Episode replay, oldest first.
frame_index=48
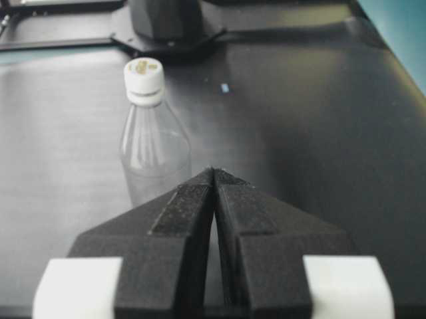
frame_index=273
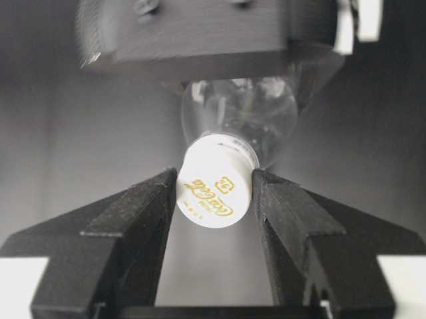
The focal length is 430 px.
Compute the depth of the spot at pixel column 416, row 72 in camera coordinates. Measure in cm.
31.2
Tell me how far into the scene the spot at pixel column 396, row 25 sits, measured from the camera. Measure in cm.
30.3
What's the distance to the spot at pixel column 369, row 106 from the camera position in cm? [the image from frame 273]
32.8
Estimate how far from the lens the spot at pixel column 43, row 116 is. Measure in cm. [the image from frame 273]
37.9
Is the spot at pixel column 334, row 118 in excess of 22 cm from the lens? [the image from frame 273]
Yes
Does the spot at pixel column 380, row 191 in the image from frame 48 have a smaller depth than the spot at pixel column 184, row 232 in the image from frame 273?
No
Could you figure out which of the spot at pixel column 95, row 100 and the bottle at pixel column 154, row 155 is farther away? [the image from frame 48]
spot at pixel column 95, row 100
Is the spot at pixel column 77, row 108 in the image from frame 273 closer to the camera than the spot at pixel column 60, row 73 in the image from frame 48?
Yes
